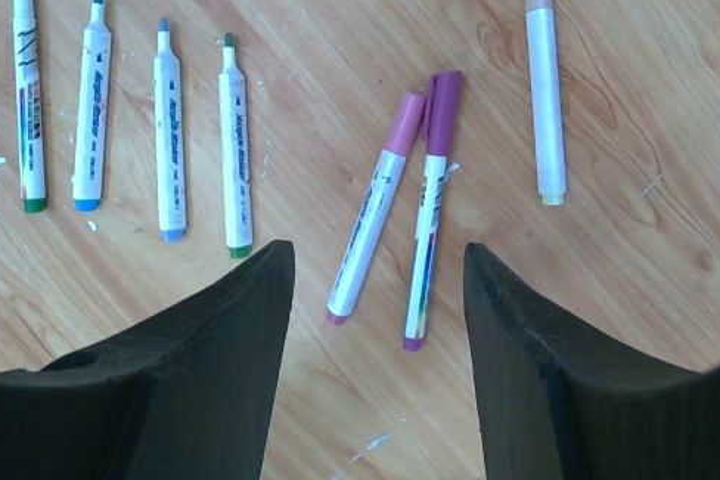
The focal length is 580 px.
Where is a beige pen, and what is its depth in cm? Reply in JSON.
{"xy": [542, 76], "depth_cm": 26.9}
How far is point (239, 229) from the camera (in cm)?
28.9
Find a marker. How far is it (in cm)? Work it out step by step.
Pixel: (236, 148)
Edge pixels: (230, 34), (240, 255)
Span in the image = sqrt((240 - 230)**2 + (255 - 34)**2) = 221 px
True span ~ 11.0 cm
Distance from the camera = focal length * true span / span in the image = 580 * 11.0 / 221 = 28.9 cm
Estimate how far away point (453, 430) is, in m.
0.303
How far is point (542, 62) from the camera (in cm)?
26.9
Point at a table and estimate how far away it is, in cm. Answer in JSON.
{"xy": [701, 127], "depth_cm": 27.7}
